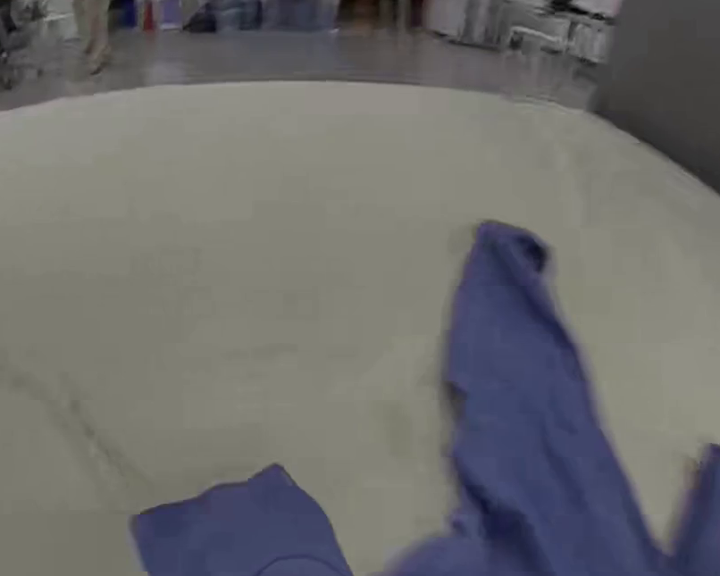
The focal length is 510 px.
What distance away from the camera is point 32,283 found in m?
0.419

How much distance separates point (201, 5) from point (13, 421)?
6.238 metres

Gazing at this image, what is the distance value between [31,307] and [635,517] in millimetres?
505

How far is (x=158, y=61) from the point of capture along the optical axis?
4083mm

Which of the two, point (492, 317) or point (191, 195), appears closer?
point (492, 317)

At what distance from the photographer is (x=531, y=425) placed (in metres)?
0.333

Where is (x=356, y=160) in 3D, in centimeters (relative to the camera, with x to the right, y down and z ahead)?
(-0.3, -18.1, 71.0)

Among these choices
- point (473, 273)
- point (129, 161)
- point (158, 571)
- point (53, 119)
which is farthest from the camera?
point (53, 119)

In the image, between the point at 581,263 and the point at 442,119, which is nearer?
the point at 581,263

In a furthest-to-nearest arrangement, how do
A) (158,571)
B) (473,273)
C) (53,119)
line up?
1. (53,119)
2. (473,273)
3. (158,571)

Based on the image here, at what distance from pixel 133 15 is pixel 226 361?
7.280 metres

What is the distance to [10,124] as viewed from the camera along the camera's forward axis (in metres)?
0.861

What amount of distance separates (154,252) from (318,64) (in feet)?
13.421

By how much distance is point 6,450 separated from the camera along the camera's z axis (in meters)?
0.270

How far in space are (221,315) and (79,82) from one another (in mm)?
3976

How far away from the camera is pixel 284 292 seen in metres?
0.438

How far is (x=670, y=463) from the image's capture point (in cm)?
33.0

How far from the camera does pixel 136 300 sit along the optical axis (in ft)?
1.344

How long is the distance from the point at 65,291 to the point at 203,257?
0.133 m

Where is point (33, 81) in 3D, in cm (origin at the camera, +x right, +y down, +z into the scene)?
(-264.5, -189.0, 354.9)

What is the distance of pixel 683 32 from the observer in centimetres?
95.7

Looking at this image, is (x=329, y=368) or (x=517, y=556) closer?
(x=517, y=556)

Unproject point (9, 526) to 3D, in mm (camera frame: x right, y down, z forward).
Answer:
(-208, 131, 228)
